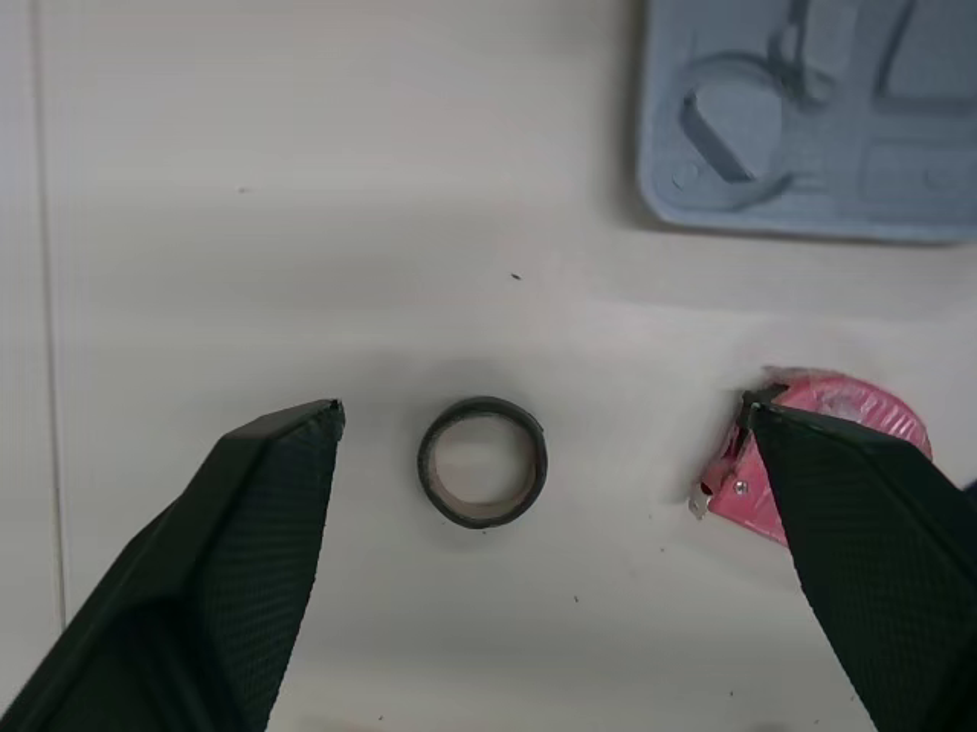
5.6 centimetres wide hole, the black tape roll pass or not Yes
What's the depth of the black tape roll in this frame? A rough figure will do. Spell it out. Eighteen centimetres
